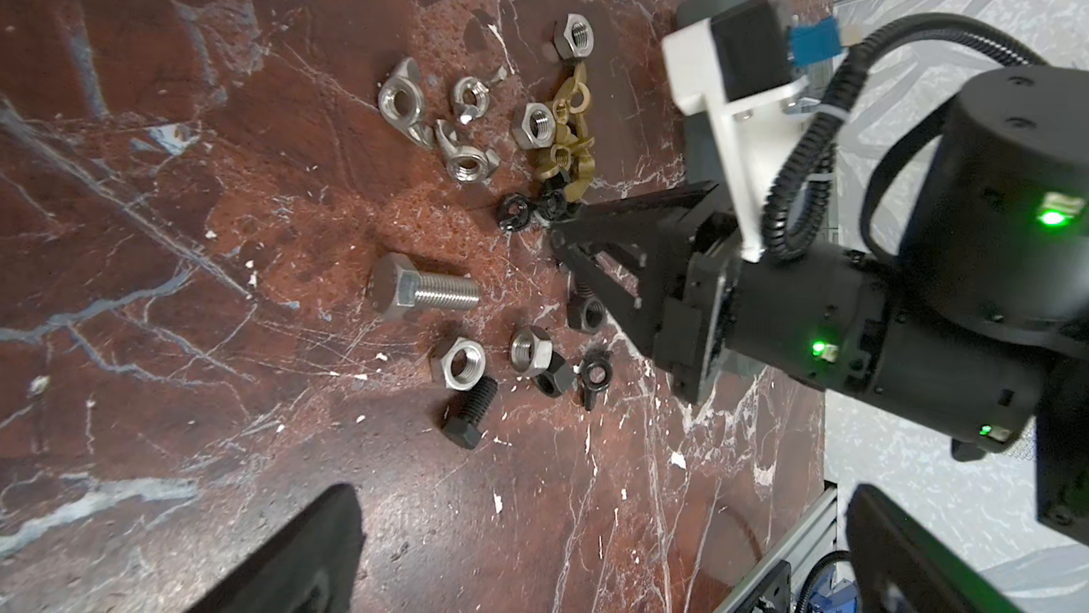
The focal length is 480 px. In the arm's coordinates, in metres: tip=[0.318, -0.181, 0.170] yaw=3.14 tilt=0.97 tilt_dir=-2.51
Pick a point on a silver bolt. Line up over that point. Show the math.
Silver bolt: pixel (404, 290)
Spot straight below the gripper: (306, 384)
Error right in the image ≈ 0.029 m
Error up in the image ≈ 0.035 m
Image right, in the arm's axes = (cos(yaw), sin(yaw)) = (cos(3.14), sin(3.14)) = (-1.000, 0.002)
Image up, in the arm's axes = (-sin(yaw), cos(yaw)) = (-0.002, -1.000)
Move = error right · image right + error up · image up = 0.029 · (-1.000, 0.002) + 0.035 · (-0.002, -1.000) = (-0.029, -0.035) m
New position = tip + move = (0.318, -0.181) + (-0.029, -0.035) = (0.289, -0.216) m
Length of the move = √((-0.029)² + (-0.035)²) = 0.045 m
Lined up to begin with (within 0.02 m)? 0.045 ≥ 0.02, so no
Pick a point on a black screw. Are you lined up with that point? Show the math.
Black screw: pixel (461, 427)
Spot straight below the gripper: (306, 384)
Error right in the image ≈ 0.063 m
Error up in the image ≈ -0.029 m
Image right, in the arm's axes = (cos(yaw), sin(yaw)) = (cos(3.14), sin(3.14)) = (-1.000, 0.002)
Image up, in the arm's axes = (-sin(yaw), cos(yaw)) = (-0.002, -1.000)
Move = error right · image right + error up · image up = 0.063 · (-1.000, 0.002) + (-0.029) · (-0.002, -1.000) = (-0.063, 0.029) m
New position = tip + move = (0.318, -0.181) + (-0.063, 0.029) = (0.255, -0.152) m
Length of the move = √((-0.063)² + 0.029²) = 0.069 m
Lined up (within 0.02 m)? 0.069 ≥ 0.02, so no
